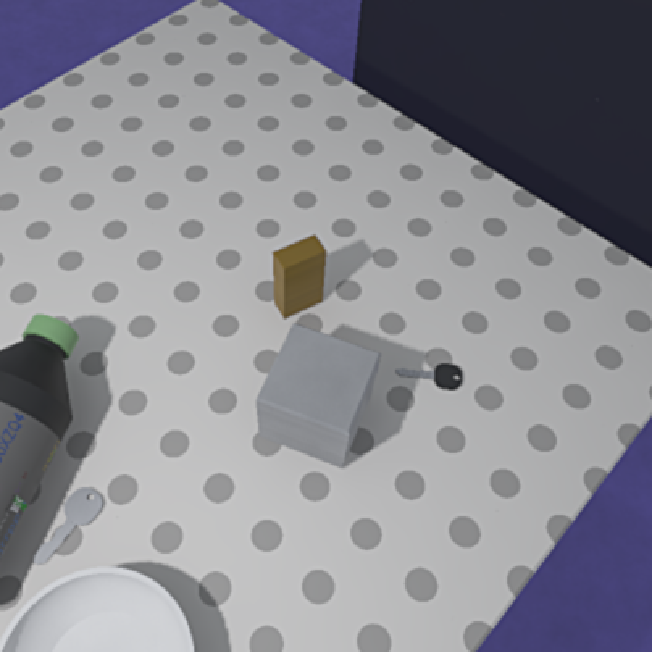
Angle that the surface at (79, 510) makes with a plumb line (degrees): 90°
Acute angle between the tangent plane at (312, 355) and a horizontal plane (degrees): 0°
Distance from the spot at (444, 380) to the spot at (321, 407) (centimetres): 10.6cm
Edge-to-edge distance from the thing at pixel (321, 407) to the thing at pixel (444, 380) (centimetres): 2.2cm
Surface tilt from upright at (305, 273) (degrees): 0°
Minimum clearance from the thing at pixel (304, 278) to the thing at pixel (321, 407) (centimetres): 3.6cm
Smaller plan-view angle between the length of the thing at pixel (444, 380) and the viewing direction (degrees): 89°
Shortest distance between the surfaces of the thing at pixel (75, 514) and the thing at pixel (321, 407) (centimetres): 9.8cm
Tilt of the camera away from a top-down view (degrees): 32°
